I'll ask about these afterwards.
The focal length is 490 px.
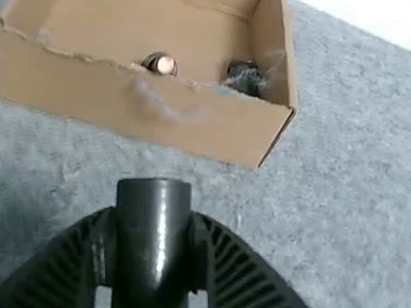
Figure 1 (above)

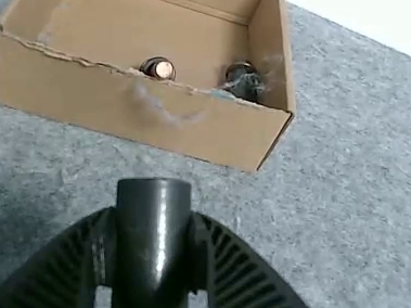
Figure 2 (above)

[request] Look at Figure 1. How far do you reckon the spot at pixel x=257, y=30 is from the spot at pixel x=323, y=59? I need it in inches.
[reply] About 2.6 inches
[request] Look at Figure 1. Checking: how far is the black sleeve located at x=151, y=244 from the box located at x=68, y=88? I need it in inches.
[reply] About 5.6 inches
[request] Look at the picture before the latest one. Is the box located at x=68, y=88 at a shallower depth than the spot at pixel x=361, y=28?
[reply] Yes
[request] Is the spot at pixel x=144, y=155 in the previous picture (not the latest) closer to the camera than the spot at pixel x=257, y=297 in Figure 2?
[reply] No
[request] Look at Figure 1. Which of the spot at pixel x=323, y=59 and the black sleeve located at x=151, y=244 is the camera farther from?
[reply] The spot at pixel x=323, y=59
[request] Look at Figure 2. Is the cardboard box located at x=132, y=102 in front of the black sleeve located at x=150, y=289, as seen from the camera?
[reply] No
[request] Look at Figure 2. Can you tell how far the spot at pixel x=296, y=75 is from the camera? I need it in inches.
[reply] About 14.3 inches
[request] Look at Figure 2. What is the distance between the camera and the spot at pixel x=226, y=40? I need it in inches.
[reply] About 14.2 inches
